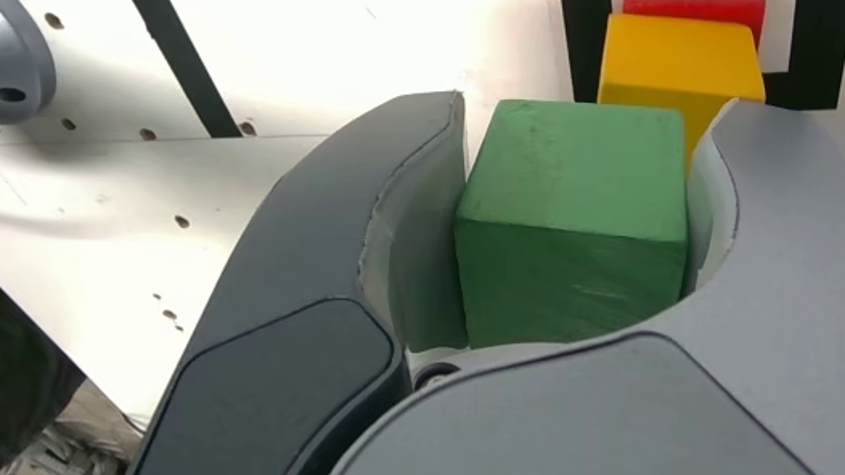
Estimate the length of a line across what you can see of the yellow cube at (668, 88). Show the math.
Actual size ~ 4.0 cm
Edge pixels: (599, 82), (764, 97)
Size in pixels = sqrt((764 - 599)**2 + (97 - 82)**2) = 166 px
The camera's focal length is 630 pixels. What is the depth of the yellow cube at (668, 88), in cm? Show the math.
Depth = focal length * actual size / size in pixels = 630 * 4.0 / 166 = 15.2 cm
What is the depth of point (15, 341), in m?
0.782
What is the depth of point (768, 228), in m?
0.073
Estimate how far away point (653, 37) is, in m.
0.176
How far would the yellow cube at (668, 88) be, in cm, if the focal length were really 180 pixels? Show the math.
Depth = focal length * actual size / size in pixels = 180 * 4.0 / 166 = 4.3 cm
